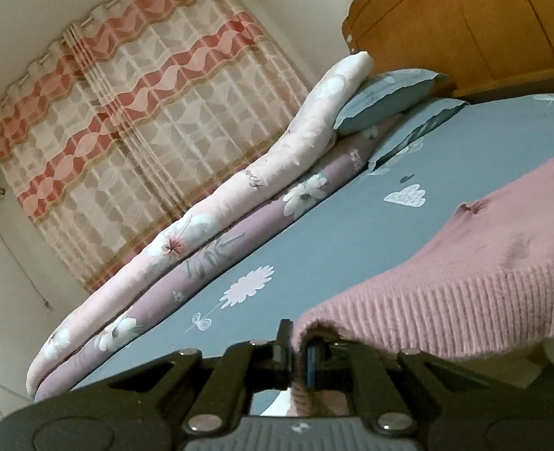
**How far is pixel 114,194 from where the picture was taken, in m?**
About 2.181 metres.

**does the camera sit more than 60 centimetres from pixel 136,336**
yes

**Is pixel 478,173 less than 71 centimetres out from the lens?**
yes

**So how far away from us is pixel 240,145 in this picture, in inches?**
Looks like 89.4 inches.

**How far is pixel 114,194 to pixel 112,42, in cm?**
118.4 centimetres or so.

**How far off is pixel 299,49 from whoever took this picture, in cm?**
Around 221.6 centimetres.

